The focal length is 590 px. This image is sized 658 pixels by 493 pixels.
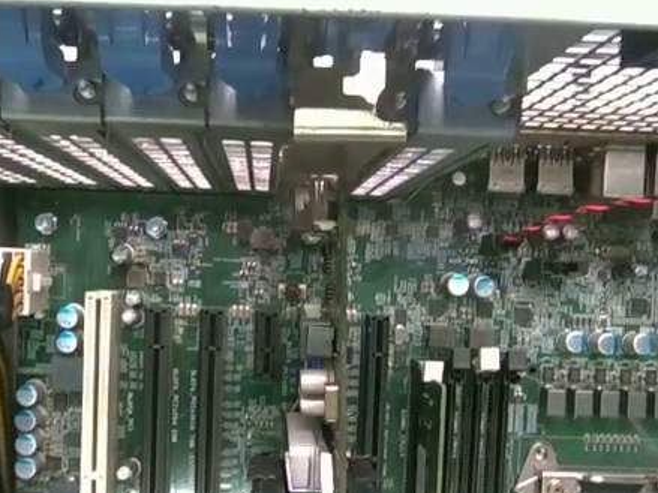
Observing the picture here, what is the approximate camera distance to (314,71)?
11.7 cm

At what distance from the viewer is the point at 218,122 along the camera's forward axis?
116 millimetres

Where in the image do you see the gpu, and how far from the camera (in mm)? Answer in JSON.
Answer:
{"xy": [306, 477], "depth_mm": 133}

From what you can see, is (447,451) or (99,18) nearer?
(99,18)

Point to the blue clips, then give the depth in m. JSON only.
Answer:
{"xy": [134, 50], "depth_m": 0.100}

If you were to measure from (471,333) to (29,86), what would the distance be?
0.172 metres

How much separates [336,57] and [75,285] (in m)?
0.144

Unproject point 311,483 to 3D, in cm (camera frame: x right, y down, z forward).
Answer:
(-0.4, 5.4, 13.1)

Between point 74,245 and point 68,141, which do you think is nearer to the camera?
point 68,141

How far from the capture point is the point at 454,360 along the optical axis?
0.682 ft

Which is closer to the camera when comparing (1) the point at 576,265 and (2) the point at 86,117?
(2) the point at 86,117

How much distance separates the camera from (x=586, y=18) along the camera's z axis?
0.080 metres

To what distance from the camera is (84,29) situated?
106 millimetres

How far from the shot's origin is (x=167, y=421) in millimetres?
212

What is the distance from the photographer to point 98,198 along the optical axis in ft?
0.704

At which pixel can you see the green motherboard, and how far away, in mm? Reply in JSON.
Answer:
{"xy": [516, 336], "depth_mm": 230}

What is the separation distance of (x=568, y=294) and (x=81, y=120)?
18.9cm

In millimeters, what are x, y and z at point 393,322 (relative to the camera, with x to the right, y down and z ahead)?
(24, 29, 225)

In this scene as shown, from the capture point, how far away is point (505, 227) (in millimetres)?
231

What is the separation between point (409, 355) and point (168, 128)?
0.459 feet
